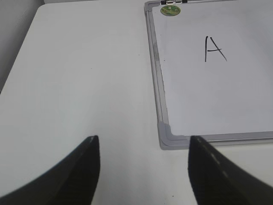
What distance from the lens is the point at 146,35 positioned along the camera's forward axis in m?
0.542

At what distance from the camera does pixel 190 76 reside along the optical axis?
448 millimetres

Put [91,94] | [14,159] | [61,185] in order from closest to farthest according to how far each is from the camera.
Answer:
1. [61,185]
2. [14,159]
3. [91,94]

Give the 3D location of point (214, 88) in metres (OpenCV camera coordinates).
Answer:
(0.158, -0.014, 0.427)

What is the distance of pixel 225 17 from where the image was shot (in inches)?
22.23

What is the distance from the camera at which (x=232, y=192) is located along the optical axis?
0.068m

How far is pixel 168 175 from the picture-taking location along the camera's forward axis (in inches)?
13.13

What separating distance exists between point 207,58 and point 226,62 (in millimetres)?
39

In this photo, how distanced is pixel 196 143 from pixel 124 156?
26.7 cm

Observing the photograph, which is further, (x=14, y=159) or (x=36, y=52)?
(x=36, y=52)

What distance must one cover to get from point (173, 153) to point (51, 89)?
0.927 ft

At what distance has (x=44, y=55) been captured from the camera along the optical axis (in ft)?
1.688

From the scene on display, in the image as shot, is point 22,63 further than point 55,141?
Yes

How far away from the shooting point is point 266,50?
48.6 cm

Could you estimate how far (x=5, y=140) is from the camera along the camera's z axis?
381mm

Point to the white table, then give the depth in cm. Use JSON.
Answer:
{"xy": [76, 85], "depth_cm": 45.2}

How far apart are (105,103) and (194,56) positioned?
23.2cm

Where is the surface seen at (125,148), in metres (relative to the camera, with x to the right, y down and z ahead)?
(-0.020, 0.092, 0.362)
